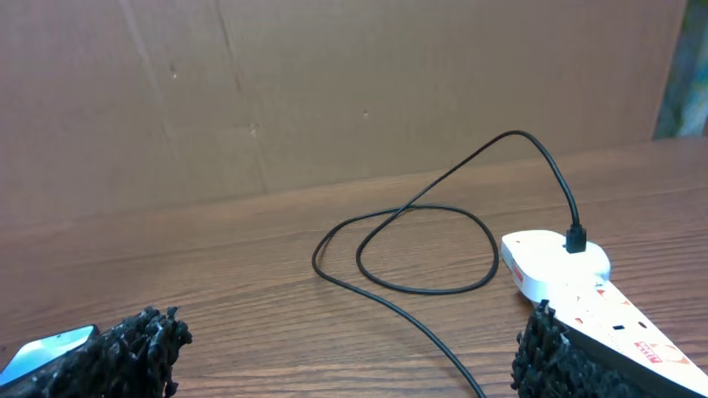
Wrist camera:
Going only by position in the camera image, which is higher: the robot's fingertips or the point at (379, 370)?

the robot's fingertips

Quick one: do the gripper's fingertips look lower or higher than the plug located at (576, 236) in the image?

lower

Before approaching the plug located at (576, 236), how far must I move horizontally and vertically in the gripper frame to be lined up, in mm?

179 to the right and 75 down

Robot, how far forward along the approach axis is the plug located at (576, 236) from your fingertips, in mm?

176

